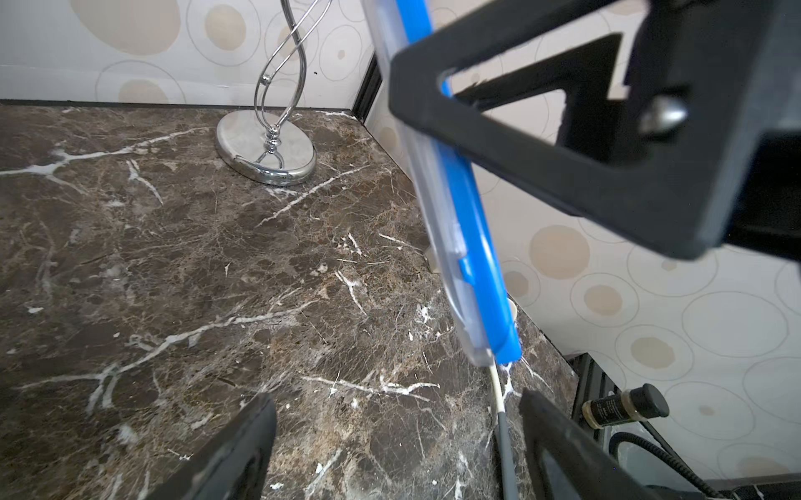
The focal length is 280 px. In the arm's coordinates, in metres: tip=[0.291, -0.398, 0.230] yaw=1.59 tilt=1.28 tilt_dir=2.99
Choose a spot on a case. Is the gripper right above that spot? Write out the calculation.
Case: at (472, 260)
Where the gripper would land: (271, 484)
Offset right in the picture: about 0.004 m
Offset up in the picture: about 0.030 m
Picture right, in the arm's axes = (cos(yaw), sin(yaw)) = (cos(1.59), sin(1.59)) = (-0.019, 1.000)
Picture up, in the arm's axes = (-sin(yaw), cos(yaw)) = (-1.000, -0.019)
Move = offset right * picture right + offset up * picture up = 0.004 * (-0.019, 1.000) + 0.030 * (-1.000, -0.019) = (-0.030, 0.003) m
Goal = tip + move = (0.291, -0.398) + (-0.030, 0.003) = (0.261, -0.395) m
Length of the move = sqrt((-0.030)^2 + 0.003^2) = 0.030 m
Lined up (within 0.02 m)? 0.030 >= 0.02, so no
